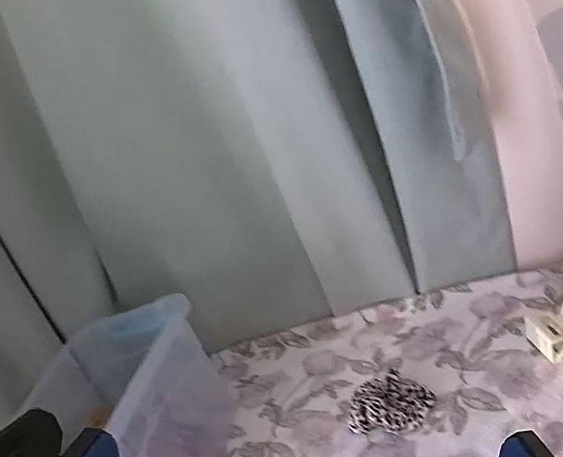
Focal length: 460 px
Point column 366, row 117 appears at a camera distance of 453 millimeters.
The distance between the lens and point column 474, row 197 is 481 millimeters.
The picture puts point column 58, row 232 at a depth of 549 millimeters.
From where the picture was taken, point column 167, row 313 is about 511 millimeters away.
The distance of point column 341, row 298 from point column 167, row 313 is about 214 millimeters.
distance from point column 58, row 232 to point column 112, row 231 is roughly 82 millimeters
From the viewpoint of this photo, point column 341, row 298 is 565 millimeters away.
